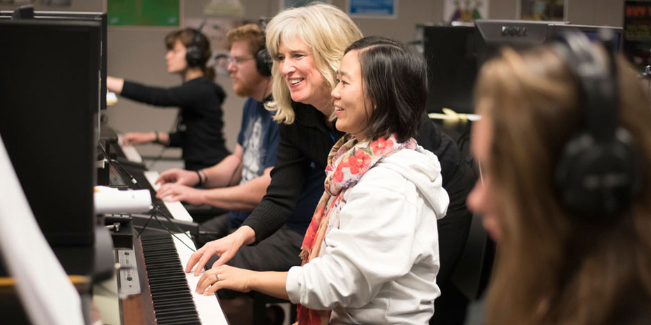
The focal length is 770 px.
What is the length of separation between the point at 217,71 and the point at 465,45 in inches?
66.7

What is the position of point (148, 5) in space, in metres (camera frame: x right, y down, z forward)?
(-0.97, -0.86, 4.22)

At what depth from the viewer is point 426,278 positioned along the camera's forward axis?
1.48 m

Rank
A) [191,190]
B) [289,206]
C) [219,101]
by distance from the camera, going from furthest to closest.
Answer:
[219,101], [191,190], [289,206]

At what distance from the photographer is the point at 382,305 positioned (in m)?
1.45

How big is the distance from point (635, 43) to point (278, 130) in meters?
1.48

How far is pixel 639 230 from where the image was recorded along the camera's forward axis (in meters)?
0.71

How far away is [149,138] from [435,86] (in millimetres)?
1492

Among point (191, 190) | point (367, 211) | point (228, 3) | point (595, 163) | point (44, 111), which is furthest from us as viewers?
point (228, 3)

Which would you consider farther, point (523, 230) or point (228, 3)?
point (228, 3)

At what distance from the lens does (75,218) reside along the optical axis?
1.02m

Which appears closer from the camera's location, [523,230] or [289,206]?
[523,230]

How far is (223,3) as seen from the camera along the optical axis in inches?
168

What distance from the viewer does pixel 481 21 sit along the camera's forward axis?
91.0 inches

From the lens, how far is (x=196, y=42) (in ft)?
12.1

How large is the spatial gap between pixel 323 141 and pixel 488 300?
1212 mm

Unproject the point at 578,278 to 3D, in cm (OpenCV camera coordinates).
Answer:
(23, 11, 71)

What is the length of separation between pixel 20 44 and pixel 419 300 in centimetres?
85

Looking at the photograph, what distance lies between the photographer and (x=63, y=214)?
1013 millimetres

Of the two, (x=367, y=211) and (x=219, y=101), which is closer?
(x=367, y=211)

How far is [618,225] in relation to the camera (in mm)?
711

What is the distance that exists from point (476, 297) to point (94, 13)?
1.56m

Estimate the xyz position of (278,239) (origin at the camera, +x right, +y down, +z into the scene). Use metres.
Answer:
(-0.14, 0.23, 2.30)
